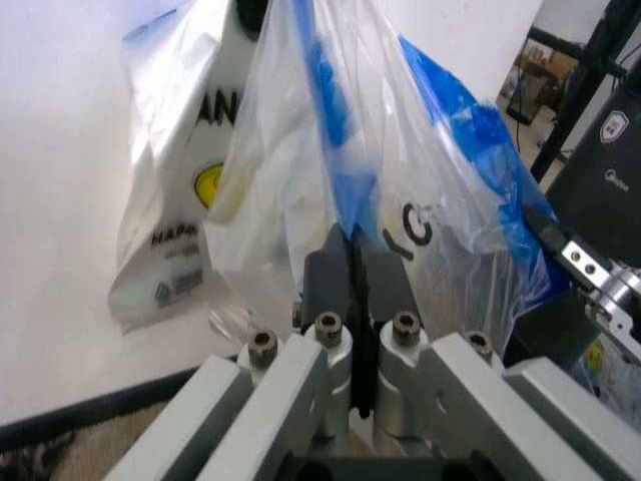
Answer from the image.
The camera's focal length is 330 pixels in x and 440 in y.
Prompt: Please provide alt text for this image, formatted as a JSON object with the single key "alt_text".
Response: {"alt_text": "Wrist-camera view of a robotic gripper and transparent and blue plastic packaging over a white surface, with a white printed bag to the left."}

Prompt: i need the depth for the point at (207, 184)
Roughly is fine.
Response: 41 centimeters.

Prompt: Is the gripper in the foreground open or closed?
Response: Closed, or very nearly so.

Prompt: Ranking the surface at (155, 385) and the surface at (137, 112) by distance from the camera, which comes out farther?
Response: The surface at (155, 385).

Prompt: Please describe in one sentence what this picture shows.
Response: A robotic gripper in the foreground is holding a clear and blue plastic bag above a white surface, with a white printed bag beside it and another robotic gripper partly visible at the right.

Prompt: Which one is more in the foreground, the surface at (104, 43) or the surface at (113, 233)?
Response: The surface at (104, 43).

